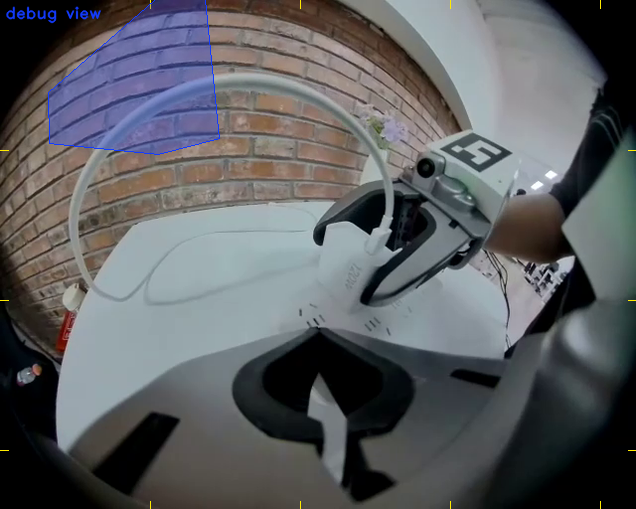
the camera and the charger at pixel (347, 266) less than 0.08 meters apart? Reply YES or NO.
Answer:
NO.
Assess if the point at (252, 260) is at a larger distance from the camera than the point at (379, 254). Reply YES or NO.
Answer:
YES.
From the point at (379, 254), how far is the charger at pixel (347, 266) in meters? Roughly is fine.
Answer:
0.03 meters.
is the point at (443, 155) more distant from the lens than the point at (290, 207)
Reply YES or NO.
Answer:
NO.
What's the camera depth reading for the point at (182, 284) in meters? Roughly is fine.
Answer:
0.16 meters.
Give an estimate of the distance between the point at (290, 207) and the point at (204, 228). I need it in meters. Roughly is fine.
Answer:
0.24 meters.
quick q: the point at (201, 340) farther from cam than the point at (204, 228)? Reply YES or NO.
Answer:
NO.
